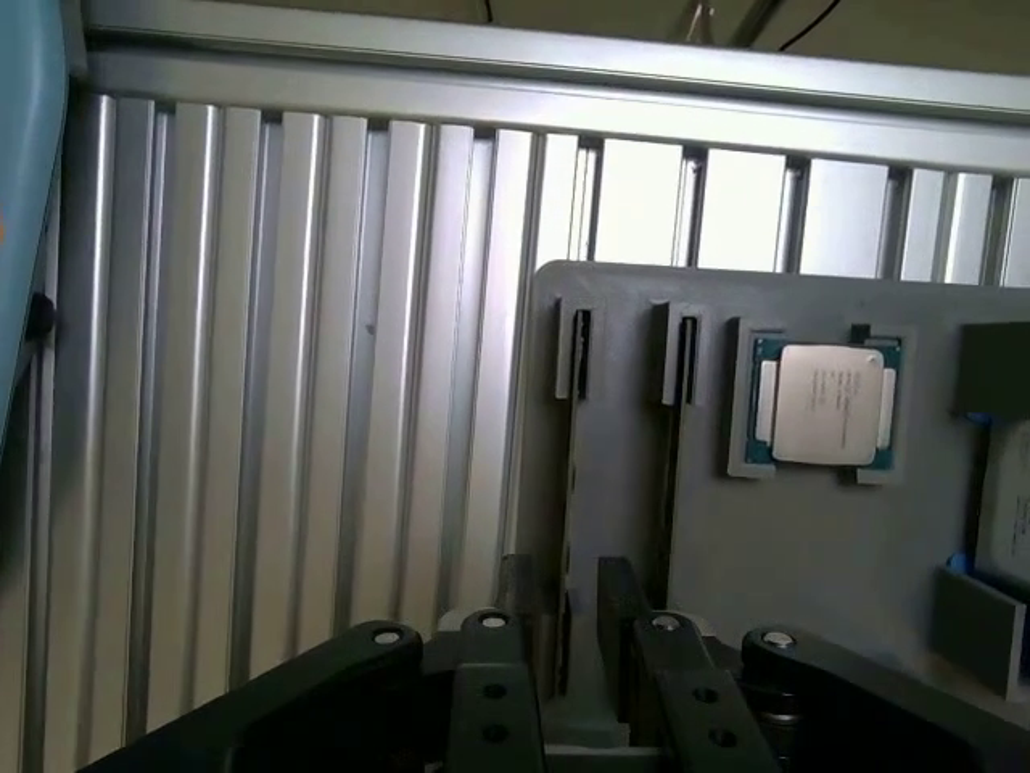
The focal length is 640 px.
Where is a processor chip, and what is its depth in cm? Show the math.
Position in the image: (828, 422)
Edge pixels: (825, 465), (832, 347)
Apparent size = sqrt((832 - 825)^2 + (465 - 347)^2) = 118 px
Real size ≈ 4.2 cm
Depth = focal length * real size / apparent size = 640 * 4.2 / 118 = 22.8 cm
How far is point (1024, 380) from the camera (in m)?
0.205
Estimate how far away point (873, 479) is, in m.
0.227
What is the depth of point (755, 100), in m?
0.240
